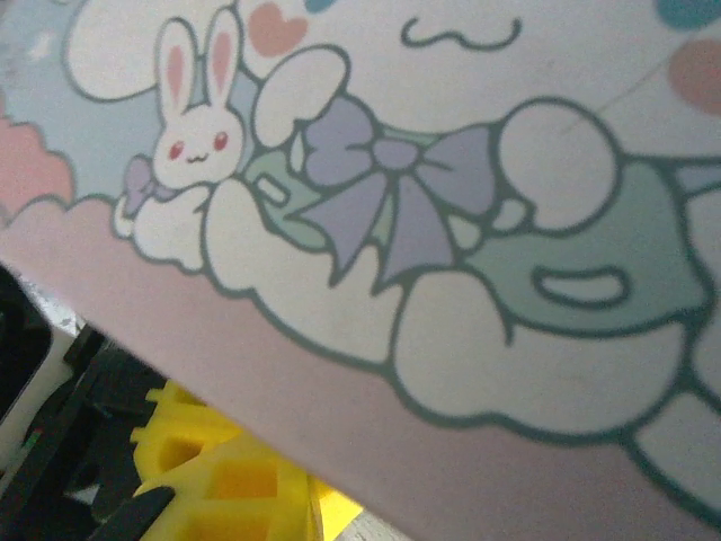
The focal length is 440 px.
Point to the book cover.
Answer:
(451, 225)

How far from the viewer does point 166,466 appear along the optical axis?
4.24 inches

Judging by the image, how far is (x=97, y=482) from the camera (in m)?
0.109

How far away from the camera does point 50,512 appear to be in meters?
0.108

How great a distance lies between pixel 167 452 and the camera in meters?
0.110

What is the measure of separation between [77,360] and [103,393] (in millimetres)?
19

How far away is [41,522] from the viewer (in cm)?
10.6

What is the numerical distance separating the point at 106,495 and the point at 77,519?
17 millimetres

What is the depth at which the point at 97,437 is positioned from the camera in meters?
0.118

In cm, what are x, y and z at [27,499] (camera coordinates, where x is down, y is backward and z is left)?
(5.5, -10.4, 8.0)

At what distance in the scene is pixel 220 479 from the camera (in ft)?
0.217

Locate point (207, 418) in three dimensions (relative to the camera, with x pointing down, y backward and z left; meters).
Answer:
(0.039, -0.114, 0.040)

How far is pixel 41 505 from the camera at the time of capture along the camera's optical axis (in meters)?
0.106
